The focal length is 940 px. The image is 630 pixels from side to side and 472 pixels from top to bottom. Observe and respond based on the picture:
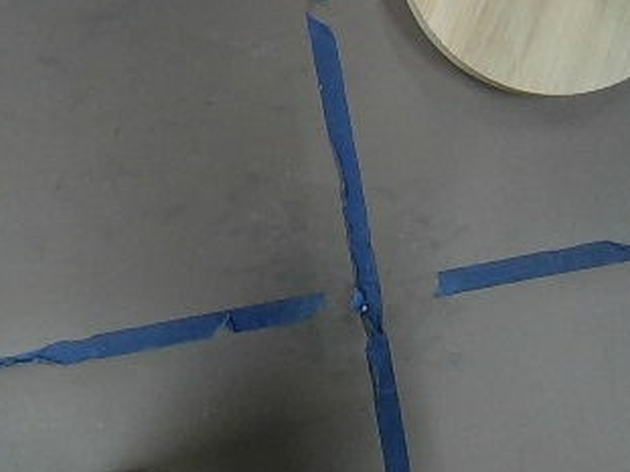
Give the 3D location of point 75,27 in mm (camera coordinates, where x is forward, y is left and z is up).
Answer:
(364, 93, 81)

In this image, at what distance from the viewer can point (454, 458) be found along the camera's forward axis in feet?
1.26

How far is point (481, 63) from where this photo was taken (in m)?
0.37

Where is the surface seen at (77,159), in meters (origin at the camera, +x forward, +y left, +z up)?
(0.365, 0.093, 0.030)

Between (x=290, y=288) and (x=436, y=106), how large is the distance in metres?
0.09

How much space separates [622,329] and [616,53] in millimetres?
110

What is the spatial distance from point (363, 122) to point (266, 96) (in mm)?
40

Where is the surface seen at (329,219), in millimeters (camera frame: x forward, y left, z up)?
(377, -5, 6)

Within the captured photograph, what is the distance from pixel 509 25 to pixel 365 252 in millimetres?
103

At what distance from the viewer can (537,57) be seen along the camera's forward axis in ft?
1.23

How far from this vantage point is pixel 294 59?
374 mm

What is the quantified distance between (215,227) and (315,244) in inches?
1.58

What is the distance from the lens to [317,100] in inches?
14.78

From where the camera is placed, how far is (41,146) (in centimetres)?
36.3

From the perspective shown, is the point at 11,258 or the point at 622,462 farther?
the point at 622,462

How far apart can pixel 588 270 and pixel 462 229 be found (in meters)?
0.05

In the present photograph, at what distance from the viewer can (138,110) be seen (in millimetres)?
368

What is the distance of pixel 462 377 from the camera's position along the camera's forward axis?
0.38 m

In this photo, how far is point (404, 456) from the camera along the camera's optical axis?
0.38 meters
